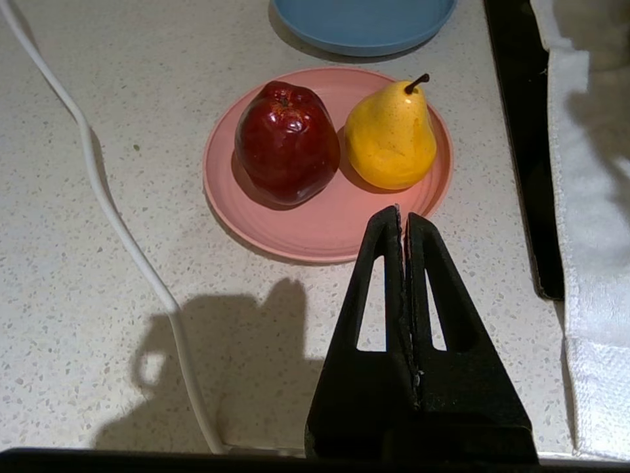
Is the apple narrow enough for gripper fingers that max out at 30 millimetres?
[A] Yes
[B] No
B
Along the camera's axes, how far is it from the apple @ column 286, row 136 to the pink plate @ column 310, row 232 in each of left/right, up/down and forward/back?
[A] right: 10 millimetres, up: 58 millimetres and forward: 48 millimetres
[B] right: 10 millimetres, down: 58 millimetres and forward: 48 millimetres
B
